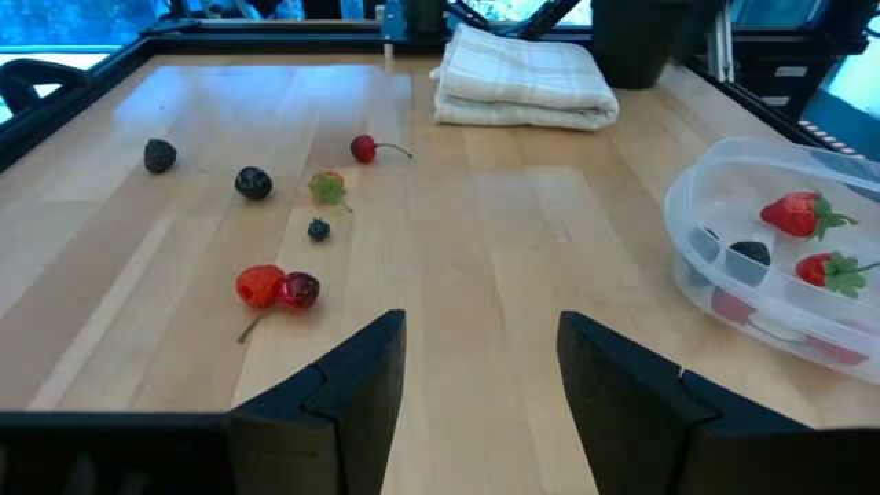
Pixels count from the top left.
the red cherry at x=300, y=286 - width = 21mm
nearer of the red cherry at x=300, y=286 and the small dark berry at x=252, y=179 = The red cherry
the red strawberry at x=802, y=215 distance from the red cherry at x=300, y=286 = 333mm
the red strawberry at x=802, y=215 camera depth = 302mm
